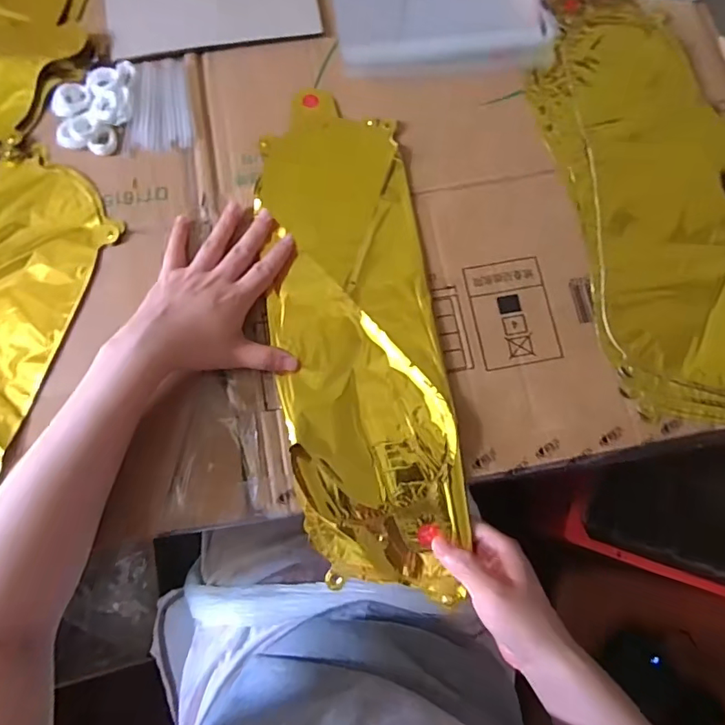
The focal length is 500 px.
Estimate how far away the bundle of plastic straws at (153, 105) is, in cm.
45.0
